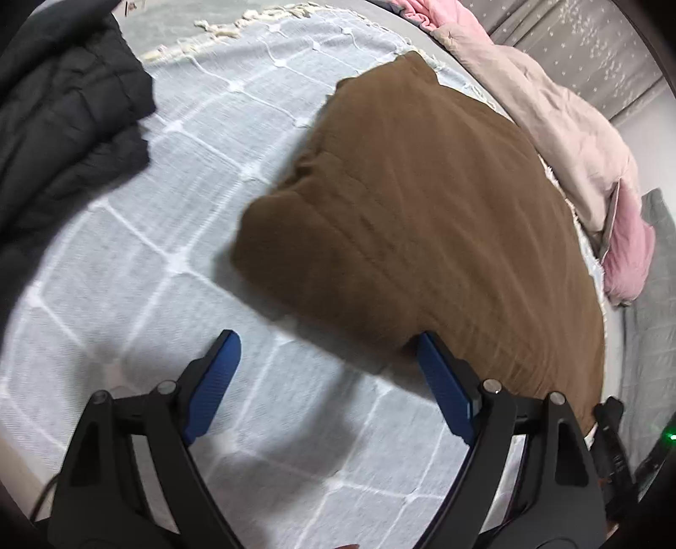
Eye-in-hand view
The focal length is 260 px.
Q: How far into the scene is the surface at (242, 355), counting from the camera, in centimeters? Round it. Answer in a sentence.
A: From the viewpoint of this photo, the surface at (242, 355) is 10 centimeters away.
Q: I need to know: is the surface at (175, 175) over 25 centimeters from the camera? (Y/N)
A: N
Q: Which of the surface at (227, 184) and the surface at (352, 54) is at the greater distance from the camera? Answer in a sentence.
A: Of the surface at (227, 184) and the surface at (352, 54), the one farther from the camera is the surface at (352, 54).
